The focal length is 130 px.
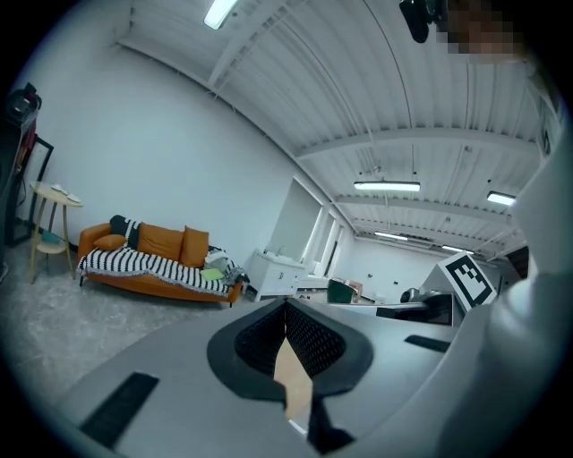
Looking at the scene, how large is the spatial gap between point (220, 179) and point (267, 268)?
1518mm

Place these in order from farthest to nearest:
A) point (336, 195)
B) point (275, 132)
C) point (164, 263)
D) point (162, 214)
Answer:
1. point (336, 195)
2. point (275, 132)
3. point (162, 214)
4. point (164, 263)

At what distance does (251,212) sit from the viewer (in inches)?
87.11

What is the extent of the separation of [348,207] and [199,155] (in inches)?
156.25

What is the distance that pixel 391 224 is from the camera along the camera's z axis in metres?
3.776

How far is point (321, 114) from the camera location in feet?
5.123

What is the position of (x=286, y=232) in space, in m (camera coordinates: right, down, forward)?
(0.002, 0.076, 2.889)

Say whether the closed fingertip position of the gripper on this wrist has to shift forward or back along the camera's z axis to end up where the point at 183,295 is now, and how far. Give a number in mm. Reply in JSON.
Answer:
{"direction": "forward", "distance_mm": 940}

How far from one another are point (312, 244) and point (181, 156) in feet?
10.948

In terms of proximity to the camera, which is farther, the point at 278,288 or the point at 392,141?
the point at 278,288

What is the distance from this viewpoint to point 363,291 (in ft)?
14.721

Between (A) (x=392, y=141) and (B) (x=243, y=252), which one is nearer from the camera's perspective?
(A) (x=392, y=141)

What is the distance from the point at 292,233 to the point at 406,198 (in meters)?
2.789

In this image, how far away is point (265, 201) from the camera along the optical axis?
2369 millimetres

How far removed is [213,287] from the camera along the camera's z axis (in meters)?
1.260

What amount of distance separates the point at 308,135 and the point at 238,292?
2.627 m

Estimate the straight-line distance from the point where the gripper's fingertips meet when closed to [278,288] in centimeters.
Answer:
238.2

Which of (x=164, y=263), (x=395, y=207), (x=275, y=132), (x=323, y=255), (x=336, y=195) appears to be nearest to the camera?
(x=164, y=263)

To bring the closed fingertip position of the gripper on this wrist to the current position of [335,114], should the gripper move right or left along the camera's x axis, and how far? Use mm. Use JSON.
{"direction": "right", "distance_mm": 675}

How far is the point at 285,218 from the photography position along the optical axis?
281.6cm

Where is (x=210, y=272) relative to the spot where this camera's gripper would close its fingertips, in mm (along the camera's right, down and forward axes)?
(-887, 461, 1316)

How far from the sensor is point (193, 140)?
1436 millimetres

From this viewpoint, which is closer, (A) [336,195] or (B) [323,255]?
(A) [336,195]

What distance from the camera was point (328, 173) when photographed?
286.7 cm

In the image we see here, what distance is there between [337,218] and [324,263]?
1.540 metres

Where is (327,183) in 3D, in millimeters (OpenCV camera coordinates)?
(1045, -1138, 3250)

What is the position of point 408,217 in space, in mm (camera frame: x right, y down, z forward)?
(3450, -304, 3026)
